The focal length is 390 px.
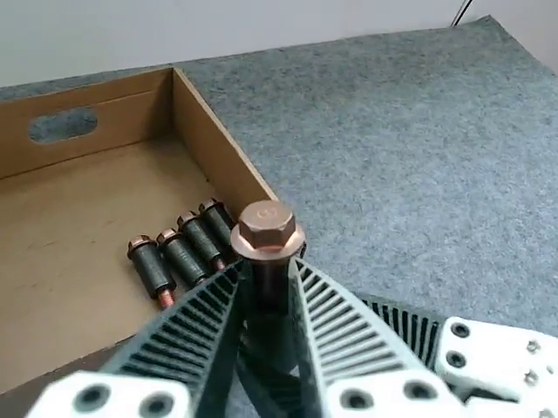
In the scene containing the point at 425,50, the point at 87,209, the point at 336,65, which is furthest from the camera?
the point at 425,50

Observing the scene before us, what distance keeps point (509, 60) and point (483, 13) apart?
112 mm

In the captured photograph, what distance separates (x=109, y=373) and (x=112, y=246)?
21.8cm

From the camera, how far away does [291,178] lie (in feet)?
1.136

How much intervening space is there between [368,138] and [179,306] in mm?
334

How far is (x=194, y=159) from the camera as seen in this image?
1.129 ft

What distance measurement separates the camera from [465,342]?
0.125m

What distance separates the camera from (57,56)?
1.222ft

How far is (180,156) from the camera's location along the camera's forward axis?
345 mm

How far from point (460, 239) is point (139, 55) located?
0.360 meters

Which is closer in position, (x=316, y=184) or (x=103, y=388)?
(x=103, y=388)

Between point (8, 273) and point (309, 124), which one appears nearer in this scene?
point (8, 273)

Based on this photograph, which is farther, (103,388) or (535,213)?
(535,213)

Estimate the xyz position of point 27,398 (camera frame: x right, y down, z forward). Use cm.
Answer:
(-11.3, 8.6, 17.6)

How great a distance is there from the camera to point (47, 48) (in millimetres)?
362

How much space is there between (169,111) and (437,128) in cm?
28.1

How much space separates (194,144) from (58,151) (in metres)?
0.103

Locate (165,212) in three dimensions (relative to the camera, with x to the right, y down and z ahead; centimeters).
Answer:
(-8.9, 0.3, 30.8)

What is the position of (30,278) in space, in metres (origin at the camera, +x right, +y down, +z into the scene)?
(-0.163, 0.046, 0.259)

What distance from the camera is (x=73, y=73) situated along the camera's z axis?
392 mm

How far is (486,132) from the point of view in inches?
17.22

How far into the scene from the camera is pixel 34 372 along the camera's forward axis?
22.6 centimetres

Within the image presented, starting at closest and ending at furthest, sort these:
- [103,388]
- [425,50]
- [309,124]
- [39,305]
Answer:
[103,388]
[39,305]
[309,124]
[425,50]
